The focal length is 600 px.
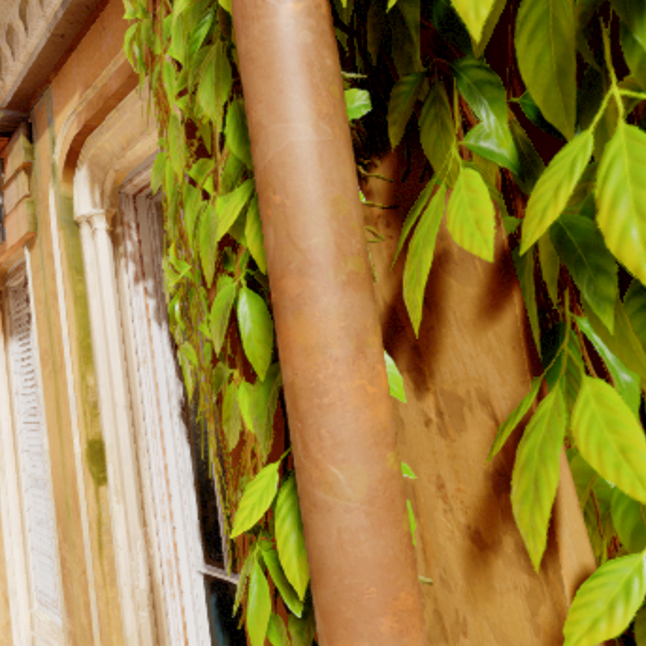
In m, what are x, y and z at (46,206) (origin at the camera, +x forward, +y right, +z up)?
(3.23, -1.59, 0.67)

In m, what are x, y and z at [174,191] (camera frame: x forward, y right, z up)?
(1.37, -0.35, 0.31)

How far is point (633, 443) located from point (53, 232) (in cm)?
305

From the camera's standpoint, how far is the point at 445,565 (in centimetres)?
107

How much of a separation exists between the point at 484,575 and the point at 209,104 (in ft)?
3.15

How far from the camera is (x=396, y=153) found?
3.58 ft

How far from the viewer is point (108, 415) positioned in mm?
3039

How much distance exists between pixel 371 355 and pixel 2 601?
4980mm

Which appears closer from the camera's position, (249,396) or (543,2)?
(543,2)

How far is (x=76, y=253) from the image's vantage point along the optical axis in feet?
10.2

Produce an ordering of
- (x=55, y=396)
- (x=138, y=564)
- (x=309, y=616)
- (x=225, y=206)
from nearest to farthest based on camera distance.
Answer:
(x=309, y=616) < (x=225, y=206) < (x=138, y=564) < (x=55, y=396)

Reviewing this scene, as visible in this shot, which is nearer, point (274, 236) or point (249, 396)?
point (274, 236)

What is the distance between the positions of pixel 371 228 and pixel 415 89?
0.24 metres

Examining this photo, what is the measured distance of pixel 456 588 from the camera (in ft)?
3.45

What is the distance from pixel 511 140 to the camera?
0.93 meters

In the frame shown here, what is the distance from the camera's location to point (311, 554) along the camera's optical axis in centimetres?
90

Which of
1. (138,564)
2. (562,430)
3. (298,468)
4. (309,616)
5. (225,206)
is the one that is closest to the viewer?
(562,430)

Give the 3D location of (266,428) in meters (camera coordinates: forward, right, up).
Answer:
(1.10, -0.11, -0.19)

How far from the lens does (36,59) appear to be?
287 centimetres

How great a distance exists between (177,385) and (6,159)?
6.21 feet

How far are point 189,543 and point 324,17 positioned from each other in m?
2.73

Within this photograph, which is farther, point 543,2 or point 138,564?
point 138,564

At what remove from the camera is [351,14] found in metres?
1.07
